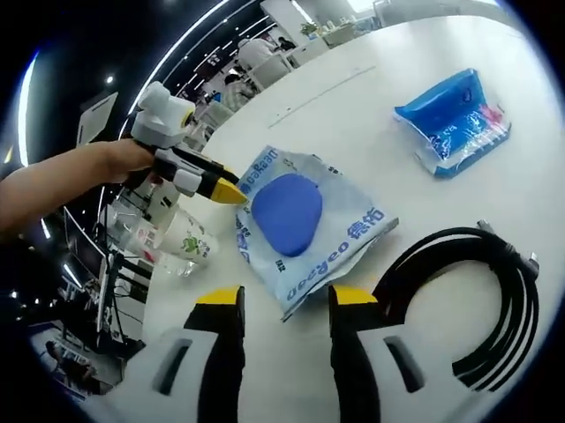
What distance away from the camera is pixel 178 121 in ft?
0.526

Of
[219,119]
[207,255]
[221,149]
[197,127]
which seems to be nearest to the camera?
[207,255]

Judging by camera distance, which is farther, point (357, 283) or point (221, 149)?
point (221, 149)

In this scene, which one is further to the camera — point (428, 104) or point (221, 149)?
point (221, 149)

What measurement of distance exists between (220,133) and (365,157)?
0.788 metres

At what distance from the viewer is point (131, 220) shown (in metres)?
0.209

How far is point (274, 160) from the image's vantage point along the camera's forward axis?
25.0cm

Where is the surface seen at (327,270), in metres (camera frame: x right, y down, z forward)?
(0.027, 0.040, 0.112)

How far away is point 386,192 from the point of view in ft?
0.453

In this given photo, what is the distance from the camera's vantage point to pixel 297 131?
297mm

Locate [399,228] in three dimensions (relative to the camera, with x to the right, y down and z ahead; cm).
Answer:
(8.1, 1.5, 11.5)

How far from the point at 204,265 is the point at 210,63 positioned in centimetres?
333.6

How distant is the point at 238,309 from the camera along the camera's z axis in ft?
0.268

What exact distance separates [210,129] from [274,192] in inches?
116.86

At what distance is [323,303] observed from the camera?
0.397 feet

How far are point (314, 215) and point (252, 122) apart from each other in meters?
0.467

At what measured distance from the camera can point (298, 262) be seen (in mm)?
146

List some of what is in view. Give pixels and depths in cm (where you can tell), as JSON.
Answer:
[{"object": "blue pouch", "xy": [455, 123]}, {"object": "coiled black cable", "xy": [477, 300]}, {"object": "printed cup", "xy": [181, 247], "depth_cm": 20.7}]
